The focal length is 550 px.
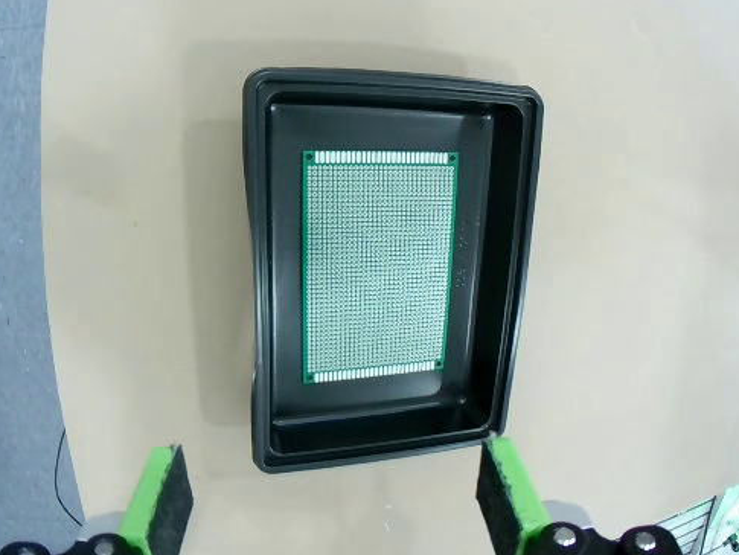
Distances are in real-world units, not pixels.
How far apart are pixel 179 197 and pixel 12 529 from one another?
1.432m

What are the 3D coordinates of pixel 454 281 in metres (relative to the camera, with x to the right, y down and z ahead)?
(0.045, 0.002, 0.288)

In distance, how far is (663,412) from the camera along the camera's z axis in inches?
15.34

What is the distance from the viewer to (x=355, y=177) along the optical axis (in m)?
0.256

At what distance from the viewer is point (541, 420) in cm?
34.4

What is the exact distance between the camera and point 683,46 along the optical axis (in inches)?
11.94

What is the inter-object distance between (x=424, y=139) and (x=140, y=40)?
140mm

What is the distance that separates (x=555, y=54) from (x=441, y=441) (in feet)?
0.721

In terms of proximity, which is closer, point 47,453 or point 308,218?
point 308,218

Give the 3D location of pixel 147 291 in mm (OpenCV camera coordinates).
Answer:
(-104, 7, 244)

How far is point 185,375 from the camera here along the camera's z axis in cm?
26.1

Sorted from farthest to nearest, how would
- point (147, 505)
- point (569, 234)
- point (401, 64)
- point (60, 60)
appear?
1. point (569, 234)
2. point (401, 64)
3. point (60, 60)
4. point (147, 505)

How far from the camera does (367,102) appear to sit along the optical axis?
0.239 m

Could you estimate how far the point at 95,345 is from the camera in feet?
0.795

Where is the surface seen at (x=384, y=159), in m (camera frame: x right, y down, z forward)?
(0.008, -0.056, 0.257)

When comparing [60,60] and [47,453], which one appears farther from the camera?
[47,453]

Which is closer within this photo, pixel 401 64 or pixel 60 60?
pixel 60 60

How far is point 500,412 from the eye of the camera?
287 mm

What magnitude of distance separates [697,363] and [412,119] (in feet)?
1.030

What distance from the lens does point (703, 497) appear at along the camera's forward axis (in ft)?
1.516

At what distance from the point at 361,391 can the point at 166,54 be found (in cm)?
19.4

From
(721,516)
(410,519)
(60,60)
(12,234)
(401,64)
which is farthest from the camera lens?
(12,234)

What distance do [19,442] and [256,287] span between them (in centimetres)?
122.9
